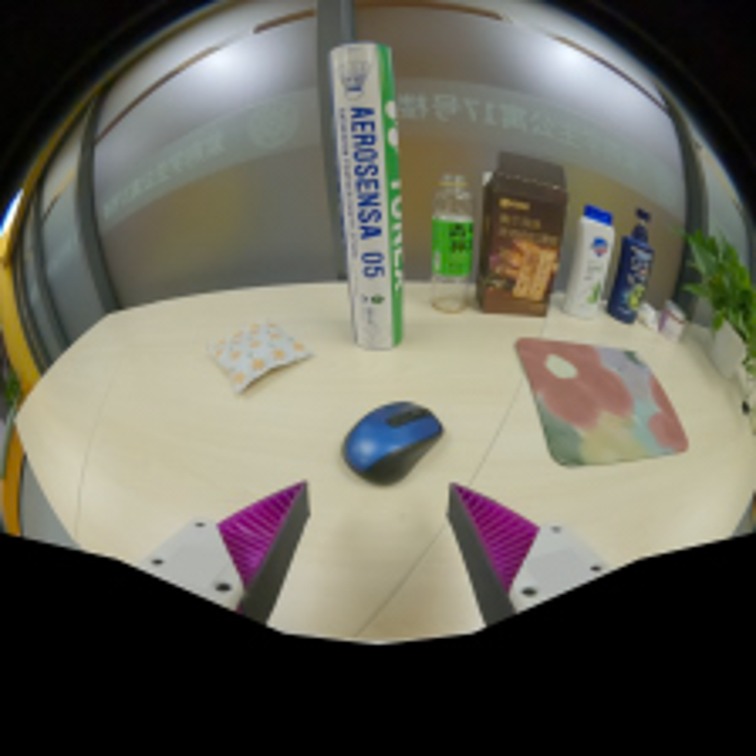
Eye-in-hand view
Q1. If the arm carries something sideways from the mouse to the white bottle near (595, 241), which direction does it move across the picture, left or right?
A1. Right

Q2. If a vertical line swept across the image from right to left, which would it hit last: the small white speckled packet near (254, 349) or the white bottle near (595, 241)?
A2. The small white speckled packet

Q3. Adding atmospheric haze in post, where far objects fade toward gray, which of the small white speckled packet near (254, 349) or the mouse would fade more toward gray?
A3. The small white speckled packet

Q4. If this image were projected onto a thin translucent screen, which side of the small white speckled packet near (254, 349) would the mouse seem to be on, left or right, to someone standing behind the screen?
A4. Left

